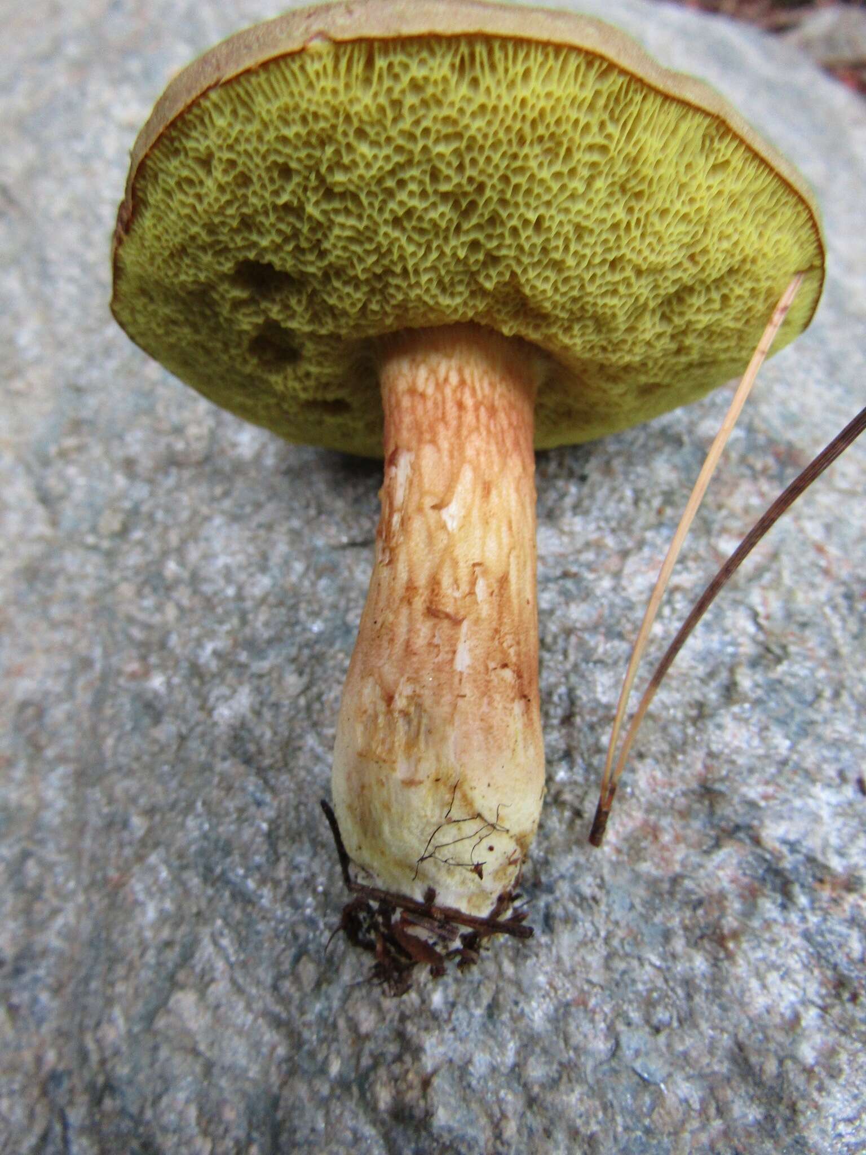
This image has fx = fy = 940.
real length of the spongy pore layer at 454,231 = 3.1 in.
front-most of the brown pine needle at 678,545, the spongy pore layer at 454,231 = The spongy pore layer.
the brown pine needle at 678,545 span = 3.2 in.
